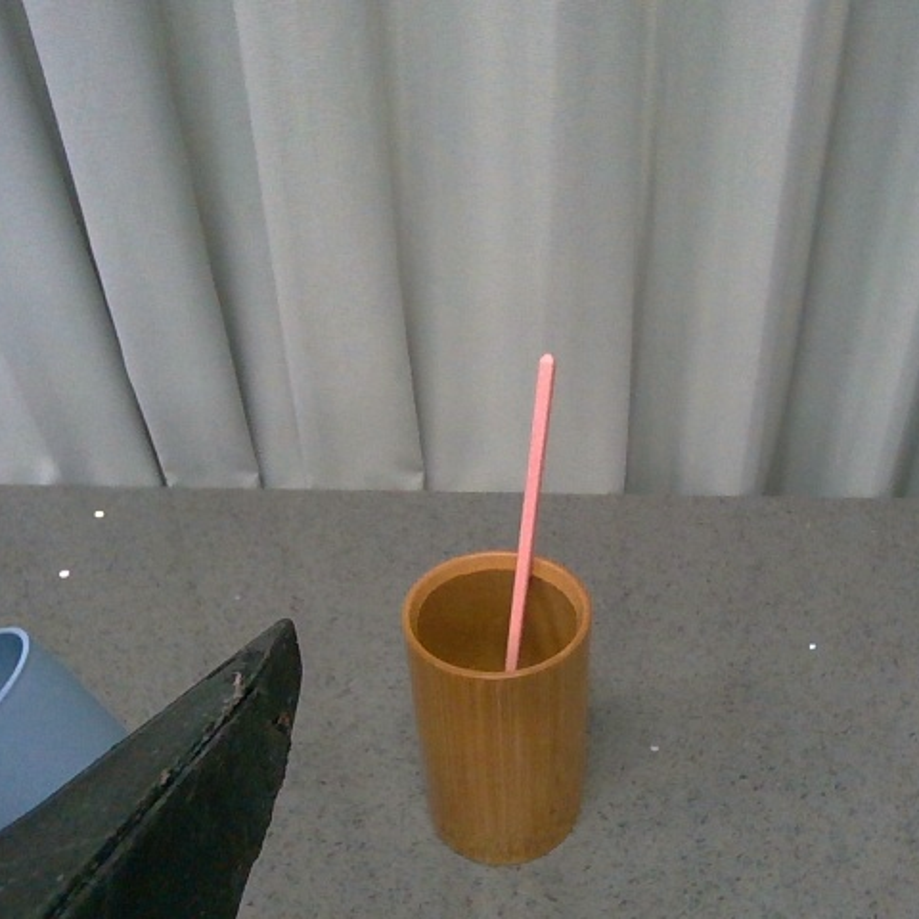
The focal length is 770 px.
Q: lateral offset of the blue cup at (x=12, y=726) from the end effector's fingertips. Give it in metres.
Roughly 0.211 m to the left for the blue cup at (x=12, y=726).
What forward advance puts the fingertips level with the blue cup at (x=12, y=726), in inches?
Approx. 5.0 in.
